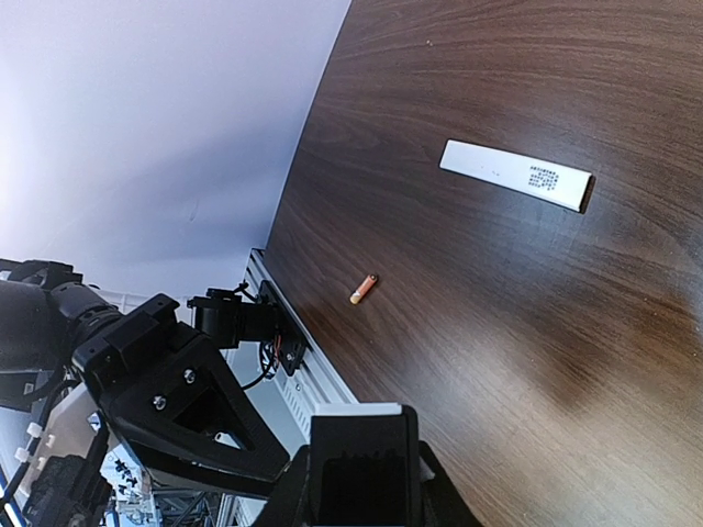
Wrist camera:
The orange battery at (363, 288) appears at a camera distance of 16.2 inches.
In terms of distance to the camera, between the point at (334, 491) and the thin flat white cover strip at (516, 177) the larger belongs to the thin flat white cover strip at (516, 177).
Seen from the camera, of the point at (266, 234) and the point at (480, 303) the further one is the point at (266, 234).
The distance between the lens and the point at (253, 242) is 29.2 inches.
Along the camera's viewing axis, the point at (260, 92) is 24.3 inches out.
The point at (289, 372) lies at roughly 21.0 inches from the camera.
